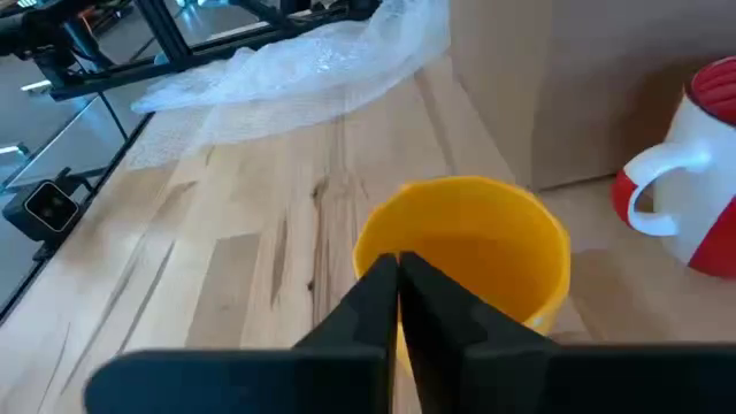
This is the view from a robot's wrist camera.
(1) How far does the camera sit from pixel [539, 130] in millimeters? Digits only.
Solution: 262
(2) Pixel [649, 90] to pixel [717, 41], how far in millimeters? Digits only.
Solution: 38
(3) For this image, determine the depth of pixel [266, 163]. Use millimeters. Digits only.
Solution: 427
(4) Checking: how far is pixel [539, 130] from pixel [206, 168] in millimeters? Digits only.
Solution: 368
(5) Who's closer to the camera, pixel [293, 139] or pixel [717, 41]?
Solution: pixel [717, 41]
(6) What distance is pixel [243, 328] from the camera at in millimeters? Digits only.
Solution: 278
